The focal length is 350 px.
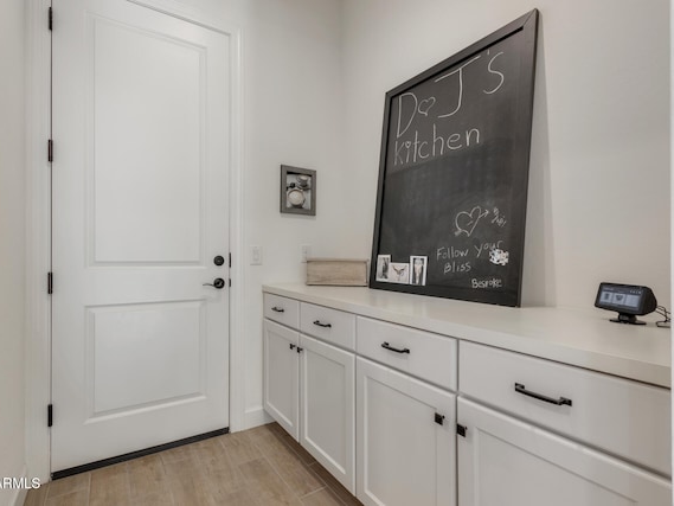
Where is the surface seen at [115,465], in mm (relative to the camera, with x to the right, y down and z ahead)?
(-1149, 1099, 1821)

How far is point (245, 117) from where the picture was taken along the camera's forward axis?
2229 mm

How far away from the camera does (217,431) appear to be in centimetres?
211

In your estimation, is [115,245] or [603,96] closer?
[603,96]

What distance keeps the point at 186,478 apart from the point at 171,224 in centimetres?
131

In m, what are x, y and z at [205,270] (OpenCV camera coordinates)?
(-0.78, 0.11, 2.10)

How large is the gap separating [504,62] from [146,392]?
241 centimetres

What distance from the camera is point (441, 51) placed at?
6.16 ft

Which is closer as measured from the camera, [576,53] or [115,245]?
[576,53]

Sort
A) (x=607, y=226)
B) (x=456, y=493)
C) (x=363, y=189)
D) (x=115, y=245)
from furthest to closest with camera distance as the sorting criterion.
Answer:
(x=363, y=189) > (x=115, y=245) > (x=607, y=226) > (x=456, y=493)

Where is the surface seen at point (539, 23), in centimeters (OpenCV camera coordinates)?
(82, -94, 144)

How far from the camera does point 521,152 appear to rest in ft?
4.66

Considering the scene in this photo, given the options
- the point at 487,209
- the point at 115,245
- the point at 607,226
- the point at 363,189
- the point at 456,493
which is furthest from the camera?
the point at 363,189

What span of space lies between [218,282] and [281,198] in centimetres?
68

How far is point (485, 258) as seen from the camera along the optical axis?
4.96 feet

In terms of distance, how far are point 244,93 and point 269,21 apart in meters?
0.54

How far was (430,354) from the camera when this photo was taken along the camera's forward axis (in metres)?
1.11

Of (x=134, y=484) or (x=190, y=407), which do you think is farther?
(x=190, y=407)

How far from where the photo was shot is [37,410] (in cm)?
167

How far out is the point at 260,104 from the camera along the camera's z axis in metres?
2.28

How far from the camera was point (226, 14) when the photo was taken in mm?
2178

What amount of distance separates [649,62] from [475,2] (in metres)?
0.87

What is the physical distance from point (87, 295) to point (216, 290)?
640mm
